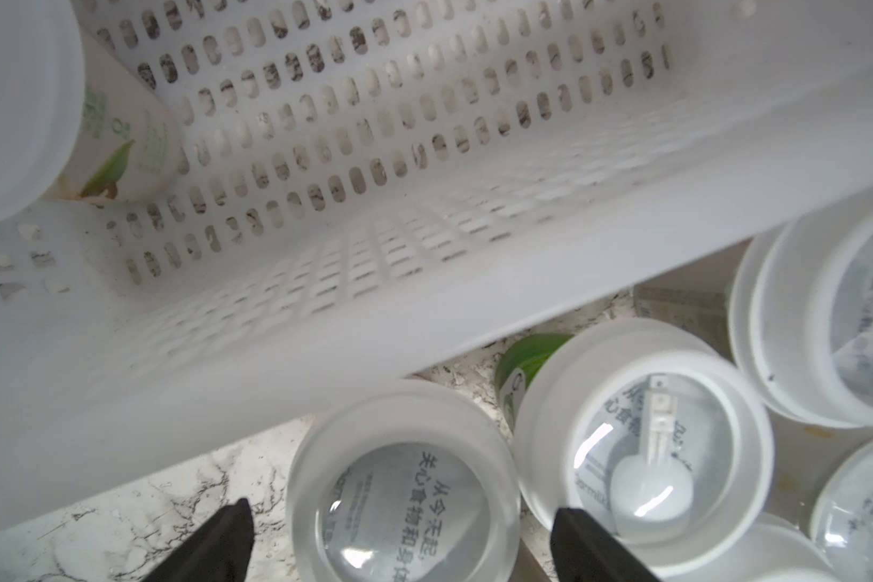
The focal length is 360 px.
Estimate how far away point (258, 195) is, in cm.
15.3
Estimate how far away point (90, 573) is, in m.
0.18
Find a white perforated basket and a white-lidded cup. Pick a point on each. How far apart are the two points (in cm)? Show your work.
White perforated basket: pixel (454, 162), depth ≈ 15.6 cm
White-lidded cup: pixel (443, 478), depth ≈ 9.7 cm
Offset in the image plane ≈ 10.5 cm
Depth offset = 15.6 - 9.7 = 5.9 cm
Total distance = √(offset in the image plane² + depth offset²) = √(10.5² + 5.9²) = 12.0 cm
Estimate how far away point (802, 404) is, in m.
0.10
